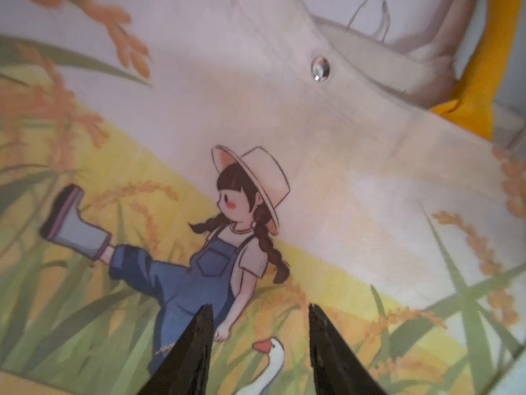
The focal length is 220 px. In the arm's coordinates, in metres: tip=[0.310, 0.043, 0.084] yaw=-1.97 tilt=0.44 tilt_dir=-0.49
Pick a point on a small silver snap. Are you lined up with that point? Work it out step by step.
Small silver snap: at (320, 68)
Where the gripper would land: (256, 282)
Gap right in the image: about 0.035 m
Gap up in the image: about 0.111 m
Image right, in the arm's axes = (cos(yaw), sin(yaw)) = (cos(-1.97), sin(-1.97)) = (-0.389, -0.921)
Image up, in the arm's axes = (-sin(yaw), cos(yaw)) = (0.921, -0.389)
Move = gap right * image right + gap up * image up = 0.035 * (-0.389, -0.921) + 0.111 * (0.921, -0.389) = (0.089, -0.075) m
Goal = tip + move = (0.310, 0.043) + (0.089, -0.075) = (0.399, -0.032) m
Length of the move = sqrt(0.089^2 + (-0.075)^2) = 0.116 m
Lined up (within 0.02 m)? 0.116 >= 0.02, so no
